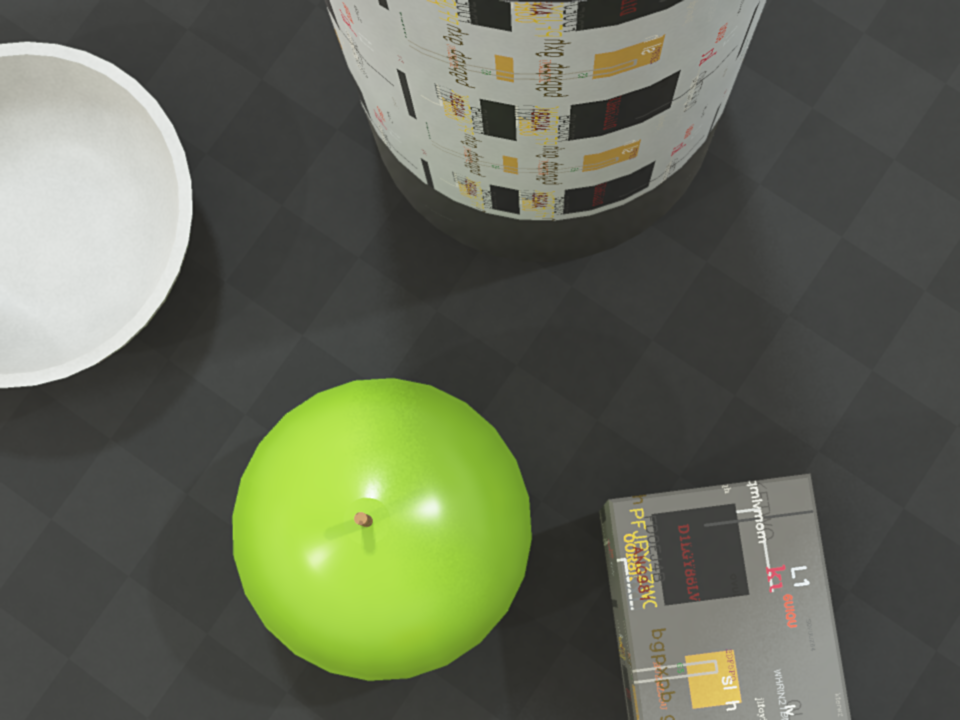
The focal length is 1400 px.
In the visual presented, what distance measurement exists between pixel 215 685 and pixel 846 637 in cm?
15.0

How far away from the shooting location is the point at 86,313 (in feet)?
1.128

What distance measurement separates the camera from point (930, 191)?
345mm

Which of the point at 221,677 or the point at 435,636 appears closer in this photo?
the point at 435,636

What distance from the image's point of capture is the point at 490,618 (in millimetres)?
293

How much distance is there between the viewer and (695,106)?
26.5cm

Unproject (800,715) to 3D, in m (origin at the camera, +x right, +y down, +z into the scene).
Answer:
(0.065, 0.072, 0.284)

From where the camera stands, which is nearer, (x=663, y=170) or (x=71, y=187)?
(x=663, y=170)

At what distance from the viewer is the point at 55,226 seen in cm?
34.8

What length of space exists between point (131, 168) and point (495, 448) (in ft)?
0.402

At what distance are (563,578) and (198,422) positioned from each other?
0.097 m

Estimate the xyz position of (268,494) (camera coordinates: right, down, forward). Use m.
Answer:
(-0.043, 0.027, 0.285)

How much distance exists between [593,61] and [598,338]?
133mm

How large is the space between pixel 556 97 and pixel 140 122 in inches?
5.57

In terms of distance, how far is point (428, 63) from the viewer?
22.7cm

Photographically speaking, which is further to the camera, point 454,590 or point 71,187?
point 71,187

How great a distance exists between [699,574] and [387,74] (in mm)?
121

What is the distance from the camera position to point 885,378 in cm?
33.8

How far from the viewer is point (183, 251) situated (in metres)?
0.320

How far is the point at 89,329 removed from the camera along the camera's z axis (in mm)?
340

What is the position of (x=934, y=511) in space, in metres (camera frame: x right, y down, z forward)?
(0.108, 0.036, 0.332)
